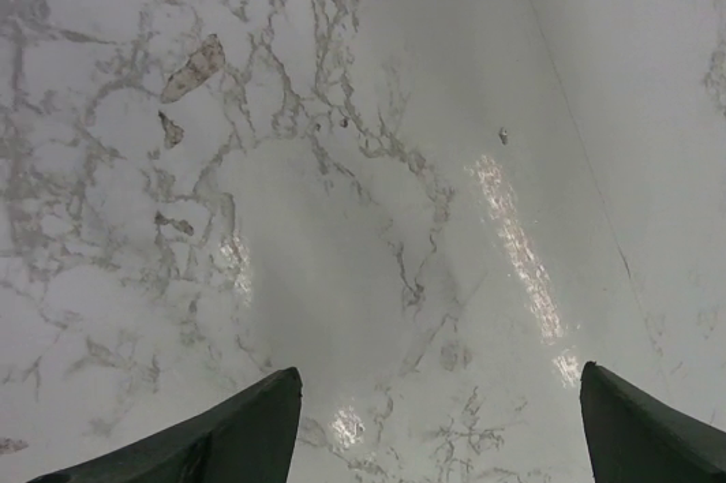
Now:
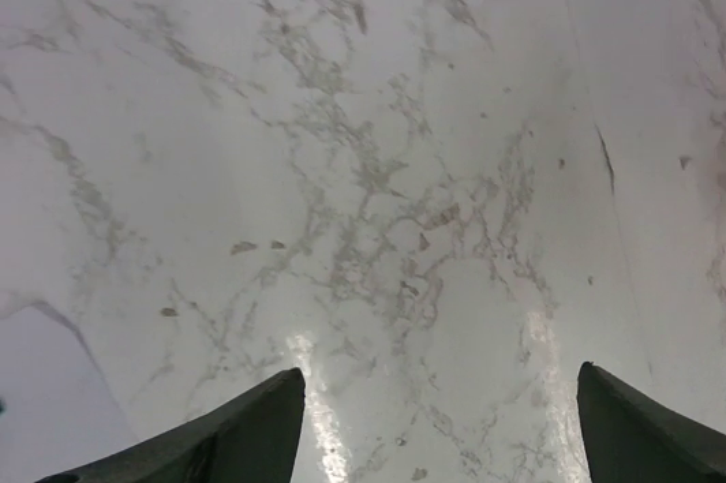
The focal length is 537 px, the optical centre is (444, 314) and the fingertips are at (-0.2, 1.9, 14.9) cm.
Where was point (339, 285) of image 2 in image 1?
[35, 249]
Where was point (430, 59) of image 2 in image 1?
out of view
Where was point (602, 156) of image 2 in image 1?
out of view
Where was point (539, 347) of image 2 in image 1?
[435, 272]
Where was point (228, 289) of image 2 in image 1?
out of view
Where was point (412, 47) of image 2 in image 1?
out of view
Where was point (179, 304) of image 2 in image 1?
out of view
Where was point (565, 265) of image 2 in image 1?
[452, 117]
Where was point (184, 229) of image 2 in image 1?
out of view
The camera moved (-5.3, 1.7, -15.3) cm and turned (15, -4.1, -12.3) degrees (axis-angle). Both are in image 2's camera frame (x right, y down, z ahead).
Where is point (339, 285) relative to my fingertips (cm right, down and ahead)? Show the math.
In image 1: (35, 249)
Lens distortion: small
With the camera's turn undone = (35, 249) rotated by (-15, 4.1, 12.3) degrees = (105, 312)
Disparity in x = 105 − 339 = -234 px
Pixels from centre = 105 − 444 = -339 px
Depth = (focal length × move right − pixels from centre × move ahead) ÷ disparity = (537 × (-5.3) − (-339) × (-15.3)) ÷ (-234) = (-2846.1 − 5186.7) ÷ (-234) = -8032.8 ÷ (-234) = 34.3 cm
Right of the camera = (x − centre x) × depth ÷ focal length = (339 − 444) × 34.3 ÷ 537 = -6.7 cm
Down from the camera = (y − centre y) × depth ÷ focal length = (285 − 314) × 34.3 ÷ 537 = -1.9 cm
From the fingertips = (right, down, depth) − fingertips = (-6.7, -1.9, 34.3) − (-0.2, 1.9, 14.9) = (-6.5, -3.8, 19.4) cm
Between the fingers? no
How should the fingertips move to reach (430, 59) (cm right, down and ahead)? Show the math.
In image 1: out of view, so can't triangulate
Depth by eye ≈ 34.2 cm
Right of the camera ≈ -0.9 cm
Down from the camera ≈ -16.4 cm
From the fingertips = (right, down, depth) − fingertips = (-0.9, -16.4, 34.2) − (-0.2, 1.9, 14.9) = (-0.7, -18.3, 19.3) cm
Between the fingers? no
